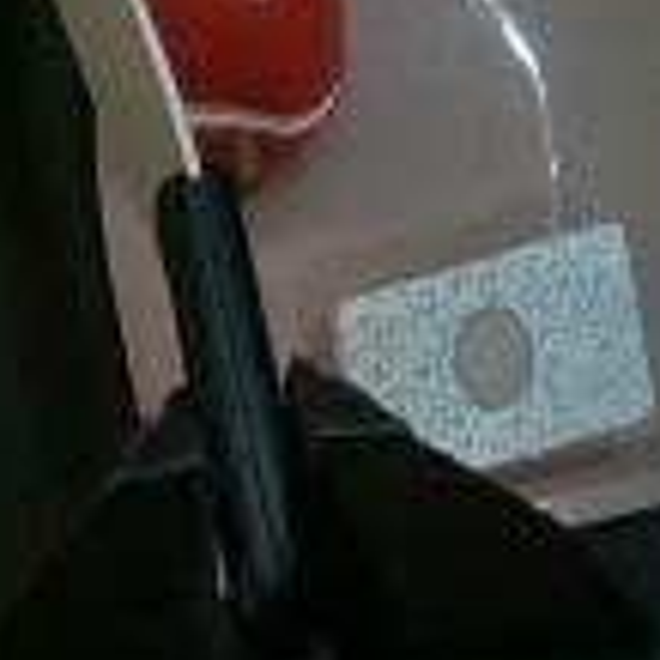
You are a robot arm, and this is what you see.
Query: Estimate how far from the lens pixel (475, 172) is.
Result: Around 9.4 inches.
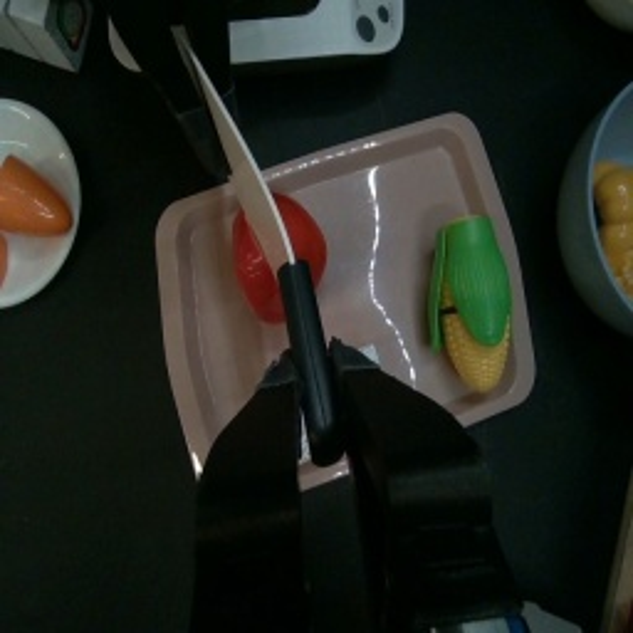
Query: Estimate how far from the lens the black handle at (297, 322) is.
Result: Around 4.8 inches.
